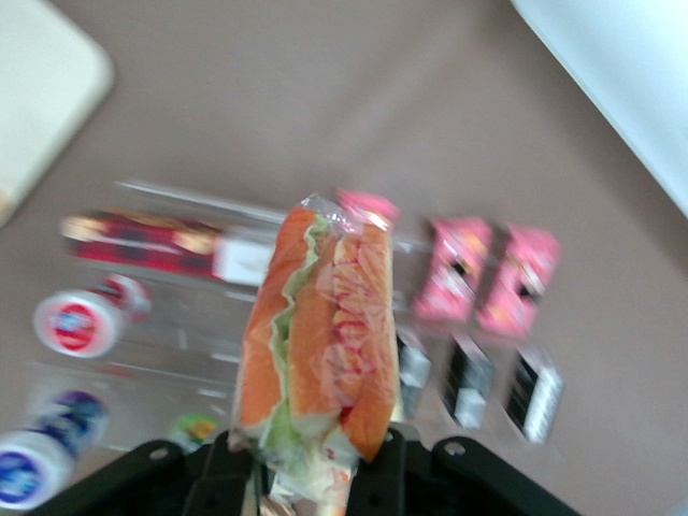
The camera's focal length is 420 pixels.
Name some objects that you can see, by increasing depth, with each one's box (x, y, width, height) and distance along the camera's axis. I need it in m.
- red plaid package: [61, 211, 211, 75], 0.401 m
- pink snack packet: [336, 189, 63, 41], 0.453 m
- pink snack packet: [413, 218, 79, 103], 0.460 m
- pink snack packet: [476, 225, 84, 113], 0.468 m

